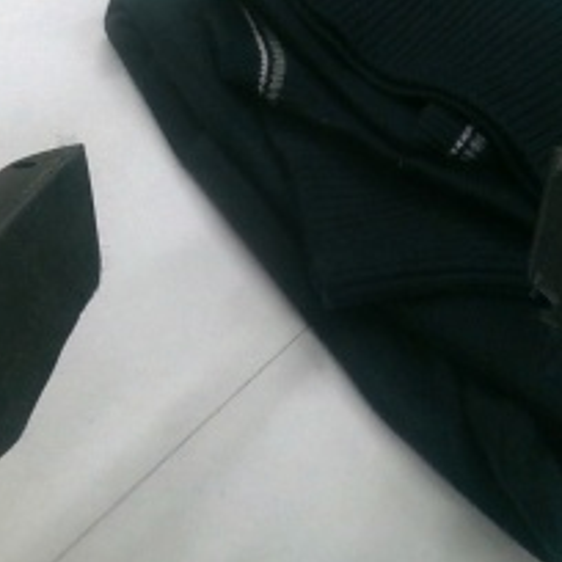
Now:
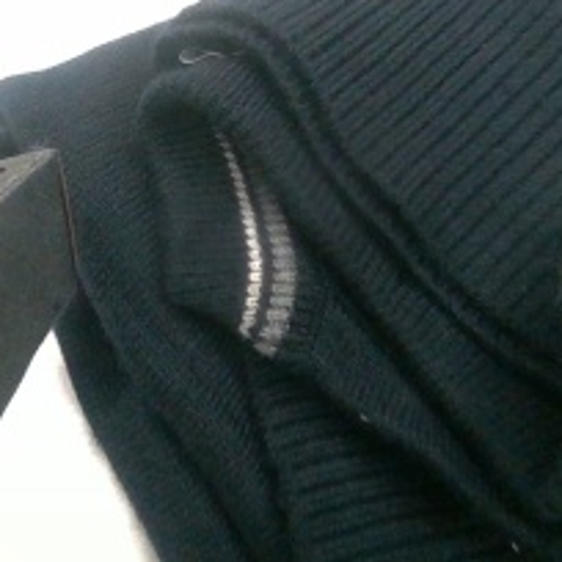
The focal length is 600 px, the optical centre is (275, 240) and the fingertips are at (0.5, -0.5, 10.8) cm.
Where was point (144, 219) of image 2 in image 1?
[205, 42]
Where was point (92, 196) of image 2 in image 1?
[175, 37]
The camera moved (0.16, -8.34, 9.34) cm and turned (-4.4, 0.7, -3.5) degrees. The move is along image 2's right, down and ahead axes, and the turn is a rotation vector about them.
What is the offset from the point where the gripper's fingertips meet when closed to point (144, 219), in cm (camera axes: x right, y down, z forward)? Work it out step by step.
Match in image 1: (205, 42)
Lens distortion: small
Without the rotation = (205, 42) rotated by (4.4, -0.7, 3.5) degrees = (209, -15)
Parallax in y = -15 - 219 = -234 px
Pixels from centre = -15 - 240 = -255 px
Depth = (focal length * move down - pixels from centre * move ahead) / parallax = (600 * (-8.34) - (-255) * 9.34) / (-234) = (-5004 - (-2381.7)) / (-234) = -2622.3 / (-234) = 11.2 cm
Right of the camera = (x - centre x) * depth / focal length = (144 - 275) * 11.2 / 600 = -2.4 cm
Down from the camera = (y - centre y) * depth / focal length = (219 - 240) * 11.2 / 600 = -0.4 cm
Offset = (right, down, depth) - fingertips = (-2.4, -0.4, 11.2) - (0.5, -0.5, 10.8) = (-2.9, 0.1, 0.4) cm
If I closed now, would that point be between the fingertips? maybe
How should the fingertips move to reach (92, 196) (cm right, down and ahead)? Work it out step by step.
Match in image 1: (175, 37)
Lens distortion: small
Without the rotation = (175, 37) rotated by (4.4, -0.7, 3.5) degrees = (179, -23)
Parallax in y = -23 - 196 = -219 px
Pixels from centre = -23 - 240 = -263 px
Depth = (focal length * move down - pixels from centre * move ahead) / parallax = (600 * (-8.34) - (-263) * 9.34) / (-219) = (-5004 - (-2456.42)) / (-219) = -2547.58 / (-219) = 11.6 cm
Right of the camera = (x - centre x) * depth / focal length = (92 - 275) * 11.6 / 600 = -3.5 cm
Down from the camera = (y - centre y) * depth / focal length = (196 - 240) * 11.6 / 600 = -0.9 cm
Offset = (right, down, depth) - fingertips = (-3.5, -0.9, 11.6) - (0.5, -0.5, 10.8) = (-4.0, -0.4, 0.8) cm
If I closed now, would that point be between the fingertips? maybe
